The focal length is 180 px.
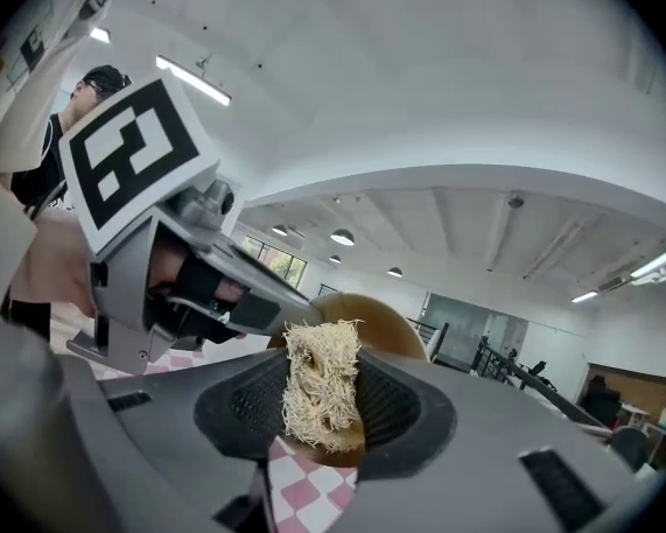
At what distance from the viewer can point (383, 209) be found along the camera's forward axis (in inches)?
174.06

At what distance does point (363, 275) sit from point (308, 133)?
6136mm

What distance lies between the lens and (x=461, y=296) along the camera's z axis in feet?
17.253

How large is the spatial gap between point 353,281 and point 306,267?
2.393m

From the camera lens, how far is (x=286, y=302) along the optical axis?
0.108 meters

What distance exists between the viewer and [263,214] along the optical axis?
6.043 meters

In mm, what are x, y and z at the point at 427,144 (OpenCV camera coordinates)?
(689, -886, 1036)

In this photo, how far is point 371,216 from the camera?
16.359ft

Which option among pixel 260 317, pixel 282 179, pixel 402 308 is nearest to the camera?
pixel 260 317

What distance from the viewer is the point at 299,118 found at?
8.205 feet

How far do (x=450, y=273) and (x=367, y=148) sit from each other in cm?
586.3

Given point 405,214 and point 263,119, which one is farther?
point 405,214

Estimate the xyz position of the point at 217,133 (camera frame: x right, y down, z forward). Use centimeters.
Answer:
(-210.8, -244.5, 239.8)

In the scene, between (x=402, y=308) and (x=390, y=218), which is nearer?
(x=390, y=218)

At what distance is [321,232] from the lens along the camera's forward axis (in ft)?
23.880

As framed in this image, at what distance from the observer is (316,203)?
542.2cm

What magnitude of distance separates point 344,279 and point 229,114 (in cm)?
727.1

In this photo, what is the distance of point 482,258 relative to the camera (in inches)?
182.07

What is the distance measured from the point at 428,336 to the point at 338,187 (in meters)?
6.310

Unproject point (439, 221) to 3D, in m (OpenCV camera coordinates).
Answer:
(2.626, -1.119, 3.910)

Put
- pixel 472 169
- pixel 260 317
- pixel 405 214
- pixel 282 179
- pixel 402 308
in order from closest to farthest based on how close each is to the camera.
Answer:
pixel 260 317 → pixel 472 169 → pixel 282 179 → pixel 405 214 → pixel 402 308

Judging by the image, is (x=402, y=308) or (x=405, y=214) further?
(x=402, y=308)

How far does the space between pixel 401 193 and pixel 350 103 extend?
7.002 feet
